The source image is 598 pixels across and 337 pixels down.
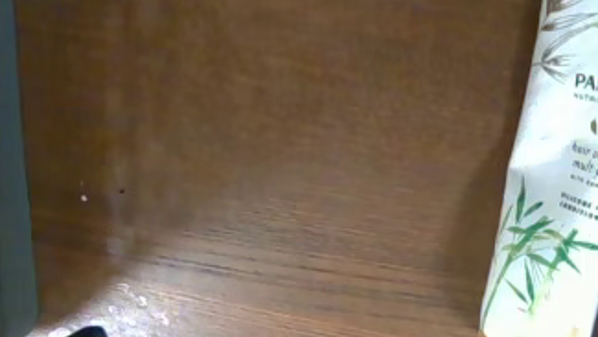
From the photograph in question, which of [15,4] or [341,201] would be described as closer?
[341,201]

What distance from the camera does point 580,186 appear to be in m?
0.224

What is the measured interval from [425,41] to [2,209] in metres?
0.226

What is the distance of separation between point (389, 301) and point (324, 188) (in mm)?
67

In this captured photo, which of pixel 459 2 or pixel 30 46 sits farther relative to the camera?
pixel 30 46

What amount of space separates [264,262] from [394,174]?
0.086m

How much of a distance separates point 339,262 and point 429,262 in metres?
0.046

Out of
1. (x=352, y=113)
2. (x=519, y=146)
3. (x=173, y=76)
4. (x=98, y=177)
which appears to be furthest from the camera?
(x=98, y=177)

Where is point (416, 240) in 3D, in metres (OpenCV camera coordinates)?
(0.059, 0.036, 0.292)

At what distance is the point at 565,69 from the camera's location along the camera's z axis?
224 mm

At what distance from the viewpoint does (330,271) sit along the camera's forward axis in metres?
0.312

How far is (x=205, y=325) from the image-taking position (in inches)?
13.59

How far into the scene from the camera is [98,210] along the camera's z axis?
1.129ft

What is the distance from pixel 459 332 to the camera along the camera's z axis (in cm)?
29.9

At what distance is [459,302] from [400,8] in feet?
0.485

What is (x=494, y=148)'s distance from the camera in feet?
0.877

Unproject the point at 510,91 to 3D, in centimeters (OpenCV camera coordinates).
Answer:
(9.6, -3.5, 25.8)

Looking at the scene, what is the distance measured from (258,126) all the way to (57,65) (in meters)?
0.108

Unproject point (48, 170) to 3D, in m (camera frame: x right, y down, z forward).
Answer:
(-0.129, 0.000, 0.346)

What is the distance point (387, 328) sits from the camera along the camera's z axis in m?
0.311

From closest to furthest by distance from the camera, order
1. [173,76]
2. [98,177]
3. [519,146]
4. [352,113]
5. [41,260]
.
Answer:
[519,146] → [352,113] → [173,76] → [98,177] → [41,260]

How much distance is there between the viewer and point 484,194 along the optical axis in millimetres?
275

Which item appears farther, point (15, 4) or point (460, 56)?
point (15, 4)
